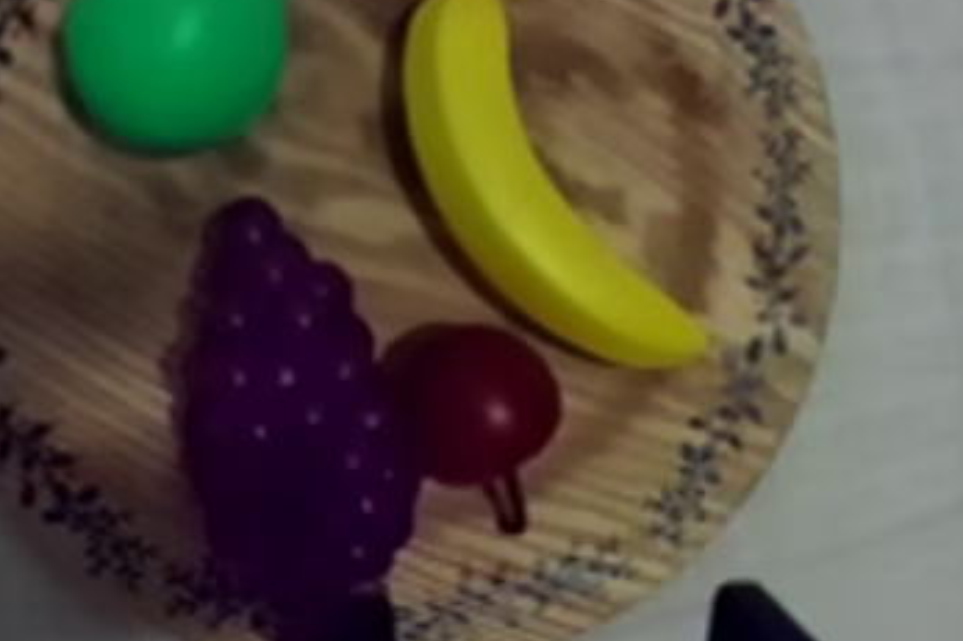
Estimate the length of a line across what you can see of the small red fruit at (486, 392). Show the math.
Physical span ~ 5.0 cm
Endpoints: (427, 477), (523, 341)
Span in the image = sqrt((523 - 427)**2 + (477 - 341)**2) = 166 px
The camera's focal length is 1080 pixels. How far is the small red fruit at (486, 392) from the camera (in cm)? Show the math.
Depth = focal length * physical span / span in the image = 1080 * 5.0 / 166 = 32.5 cm
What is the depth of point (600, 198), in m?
0.368
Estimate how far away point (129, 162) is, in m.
0.325
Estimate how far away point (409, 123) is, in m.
0.349
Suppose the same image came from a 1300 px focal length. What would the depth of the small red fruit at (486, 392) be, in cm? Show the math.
Depth = focal length * physical span / span in the image = 1300 * 5.0 / 166 = 39.2 cm
